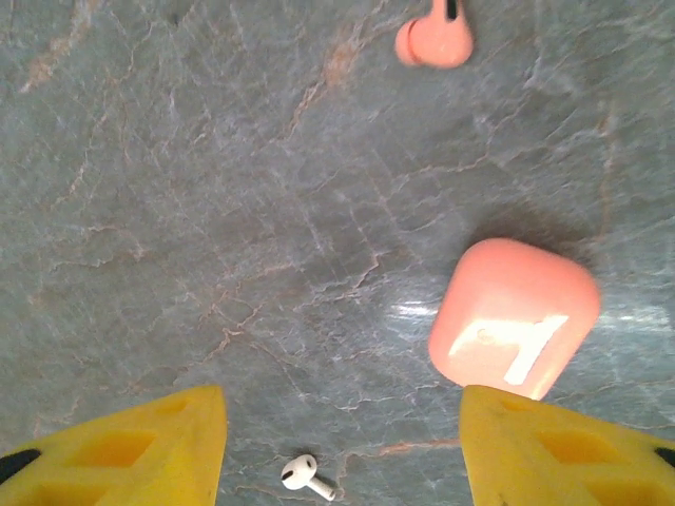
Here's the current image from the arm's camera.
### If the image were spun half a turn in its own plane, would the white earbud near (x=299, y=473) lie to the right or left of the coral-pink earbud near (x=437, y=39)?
Right

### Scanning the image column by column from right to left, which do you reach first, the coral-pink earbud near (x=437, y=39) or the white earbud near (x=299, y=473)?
The coral-pink earbud

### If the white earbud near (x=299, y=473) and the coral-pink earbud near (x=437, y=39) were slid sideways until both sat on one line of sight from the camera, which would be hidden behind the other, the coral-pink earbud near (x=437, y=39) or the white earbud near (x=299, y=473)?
The white earbud

